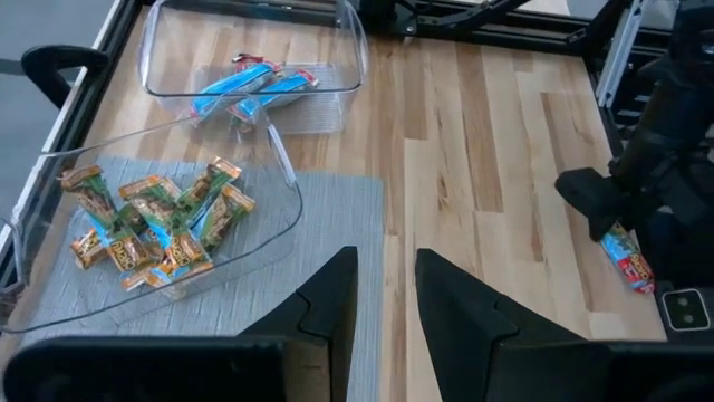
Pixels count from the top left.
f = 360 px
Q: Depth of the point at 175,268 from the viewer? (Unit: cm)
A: 37 centimeters
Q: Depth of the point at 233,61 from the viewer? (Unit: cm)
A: 55 centimeters
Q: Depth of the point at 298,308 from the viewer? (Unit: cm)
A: 7 centimeters
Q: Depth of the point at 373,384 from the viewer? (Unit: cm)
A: 38 centimeters
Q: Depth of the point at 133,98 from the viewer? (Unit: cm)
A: 50 centimeters
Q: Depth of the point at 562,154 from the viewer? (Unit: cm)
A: 54 centimeters
